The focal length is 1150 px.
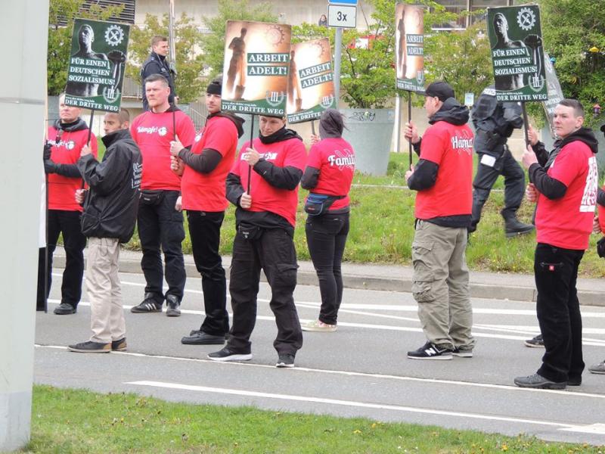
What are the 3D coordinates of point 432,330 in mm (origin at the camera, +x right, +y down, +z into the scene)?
(1071, 848, 9430)

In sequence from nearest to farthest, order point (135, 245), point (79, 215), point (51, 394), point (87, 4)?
point (51, 394) < point (79, 215) < point (135, 245) < point (87, 4)

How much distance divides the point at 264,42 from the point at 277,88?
434 millimetres

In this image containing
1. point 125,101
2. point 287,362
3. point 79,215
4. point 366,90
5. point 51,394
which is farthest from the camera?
point 125,101

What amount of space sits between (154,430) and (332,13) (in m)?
9.90

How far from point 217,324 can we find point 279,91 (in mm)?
2203

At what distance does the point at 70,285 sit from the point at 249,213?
331cm

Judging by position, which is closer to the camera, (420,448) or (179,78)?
(420,448)

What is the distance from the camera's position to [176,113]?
11.1 metres

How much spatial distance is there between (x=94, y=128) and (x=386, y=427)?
43.7 metres

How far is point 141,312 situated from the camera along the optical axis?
38.1 feet

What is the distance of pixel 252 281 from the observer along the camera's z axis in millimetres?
8961

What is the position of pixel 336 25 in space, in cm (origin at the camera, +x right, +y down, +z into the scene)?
(46, -270, 1538)

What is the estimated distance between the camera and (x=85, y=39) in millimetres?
10352

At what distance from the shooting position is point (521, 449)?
6.00 metres

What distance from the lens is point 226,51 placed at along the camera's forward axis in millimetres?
9344

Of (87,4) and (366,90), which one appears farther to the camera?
(87,4)

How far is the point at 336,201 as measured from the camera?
10625 millimetres

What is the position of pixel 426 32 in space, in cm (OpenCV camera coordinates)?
(289, -456, 2686)

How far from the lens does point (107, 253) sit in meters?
9.42

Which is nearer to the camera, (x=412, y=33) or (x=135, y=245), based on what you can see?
(x=412, y=33)

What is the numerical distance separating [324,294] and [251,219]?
2.10 m

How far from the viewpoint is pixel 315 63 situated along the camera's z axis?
12.0 meters
